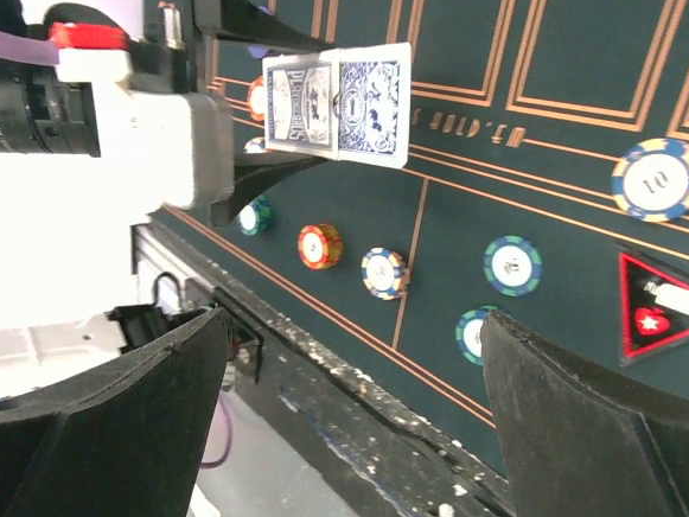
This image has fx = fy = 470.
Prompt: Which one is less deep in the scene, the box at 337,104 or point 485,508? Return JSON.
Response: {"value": "box at 337,104"}

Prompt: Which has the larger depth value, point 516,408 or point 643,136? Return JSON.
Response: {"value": "point 643,136"}

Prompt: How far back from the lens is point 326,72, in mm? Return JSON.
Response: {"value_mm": 287}

